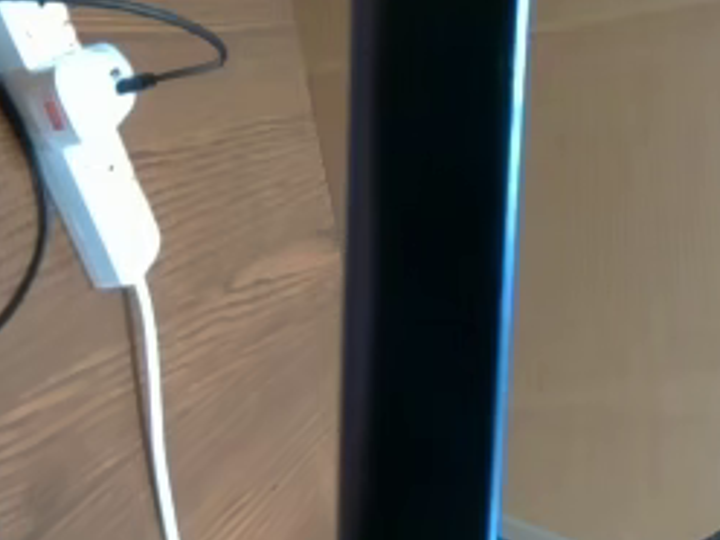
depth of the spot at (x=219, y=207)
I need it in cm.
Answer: It's 77.9 centimetres away.
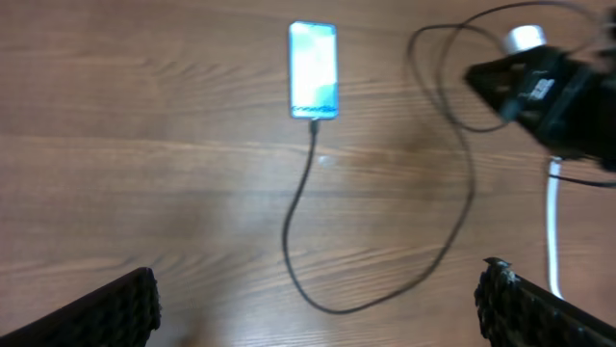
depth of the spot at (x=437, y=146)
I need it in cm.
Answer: It's 55.0 centimetres away.
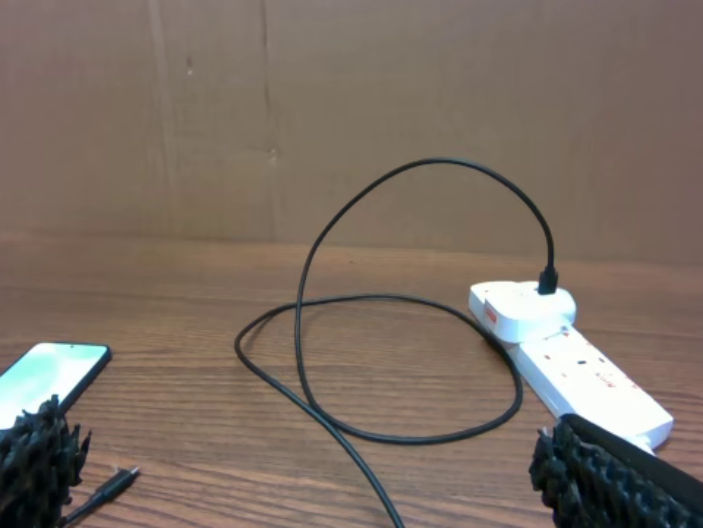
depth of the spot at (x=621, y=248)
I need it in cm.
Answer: It's 59.8 centimetres away.
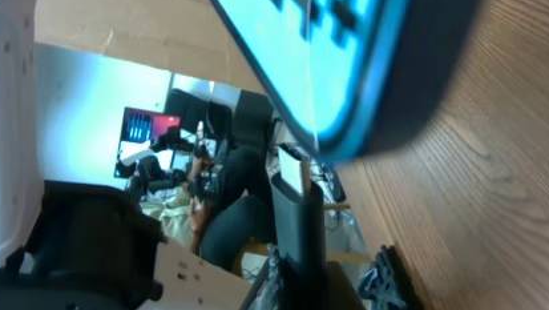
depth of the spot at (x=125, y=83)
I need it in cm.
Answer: It's 389.7 centimetres away.
